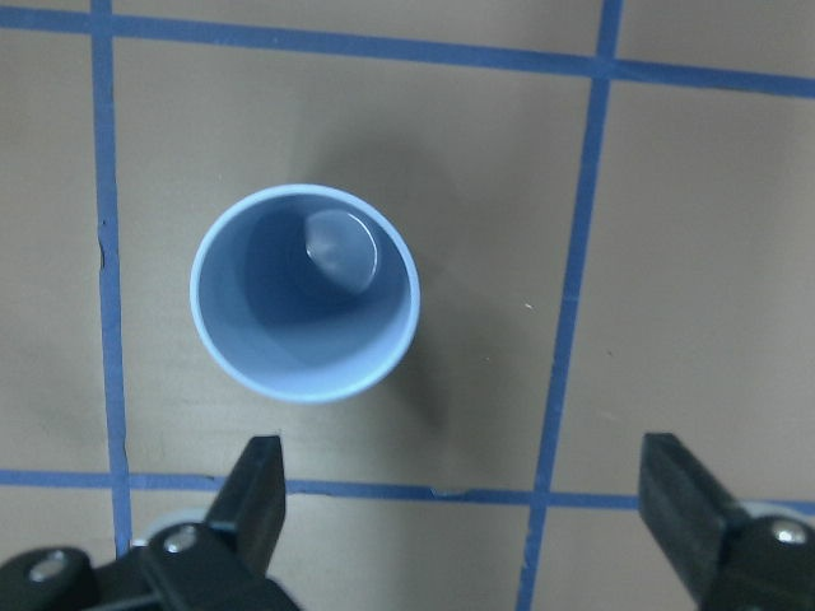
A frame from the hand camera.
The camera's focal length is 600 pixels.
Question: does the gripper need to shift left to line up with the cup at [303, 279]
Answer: Yes

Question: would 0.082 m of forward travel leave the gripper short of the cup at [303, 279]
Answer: Yes

